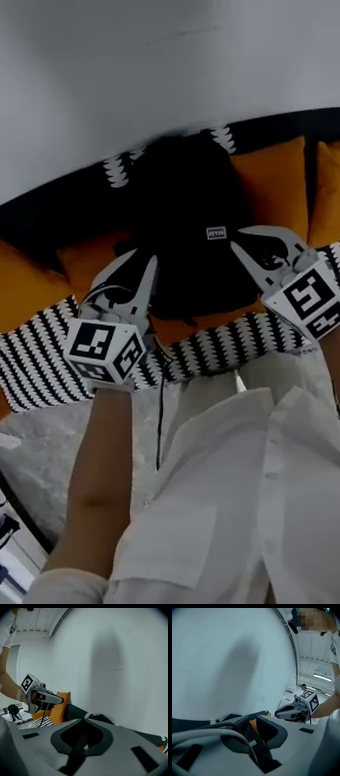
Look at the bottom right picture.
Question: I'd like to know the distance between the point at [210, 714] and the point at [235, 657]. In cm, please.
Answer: About 39.7 cm

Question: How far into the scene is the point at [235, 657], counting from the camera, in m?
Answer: About 0.254 m

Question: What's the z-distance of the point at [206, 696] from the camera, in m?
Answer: About 0.198 m

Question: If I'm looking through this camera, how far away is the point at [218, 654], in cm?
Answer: About 18.3 cm

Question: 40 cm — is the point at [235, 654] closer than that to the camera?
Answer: Yes

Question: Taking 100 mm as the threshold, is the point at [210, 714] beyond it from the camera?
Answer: Yes

